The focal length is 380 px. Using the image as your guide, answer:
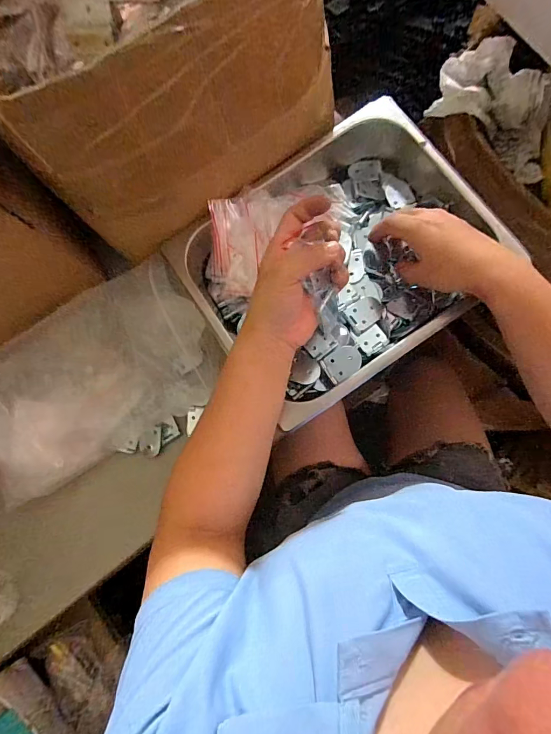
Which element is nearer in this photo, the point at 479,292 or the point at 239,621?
the point at 239,621

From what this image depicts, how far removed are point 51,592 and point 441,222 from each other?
0.62 meters

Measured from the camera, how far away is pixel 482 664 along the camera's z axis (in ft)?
0.59

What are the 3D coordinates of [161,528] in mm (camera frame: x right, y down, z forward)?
(-101, 148, 345)

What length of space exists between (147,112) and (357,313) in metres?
0.26

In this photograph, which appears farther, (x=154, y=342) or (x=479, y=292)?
(x=154, y=342)

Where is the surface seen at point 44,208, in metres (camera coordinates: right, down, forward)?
(-0.236, -0.161, 0.434)

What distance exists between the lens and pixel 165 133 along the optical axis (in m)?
0.36

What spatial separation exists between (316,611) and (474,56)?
24.78 inches

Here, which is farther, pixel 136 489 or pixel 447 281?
pixel 136 489

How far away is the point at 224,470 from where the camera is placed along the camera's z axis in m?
0.35

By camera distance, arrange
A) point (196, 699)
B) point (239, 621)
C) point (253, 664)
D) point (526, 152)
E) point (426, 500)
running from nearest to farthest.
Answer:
1. point (196, 699)
2. point (253, 664)
3. point (239, 621)
4. point (426, 500)
5. point (526, 152)

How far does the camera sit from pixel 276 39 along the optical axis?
13.52 inches

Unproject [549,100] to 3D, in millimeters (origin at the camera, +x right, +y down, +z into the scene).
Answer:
(353, -339, 494)

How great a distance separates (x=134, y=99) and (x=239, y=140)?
0.11m

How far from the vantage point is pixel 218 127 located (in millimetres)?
379

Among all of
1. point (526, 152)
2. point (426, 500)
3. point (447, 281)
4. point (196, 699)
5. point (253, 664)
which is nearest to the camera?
point (196, 699)

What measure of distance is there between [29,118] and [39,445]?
30.9 cm

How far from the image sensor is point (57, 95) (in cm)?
29.8

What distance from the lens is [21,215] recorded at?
0.41m

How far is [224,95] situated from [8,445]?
41.5 centimetres

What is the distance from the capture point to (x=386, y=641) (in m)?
0.19

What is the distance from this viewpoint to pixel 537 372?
1.120 feet
